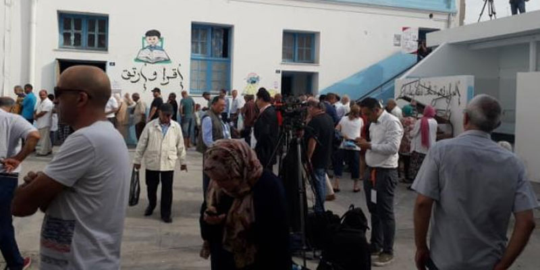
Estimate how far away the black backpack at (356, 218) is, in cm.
477.0
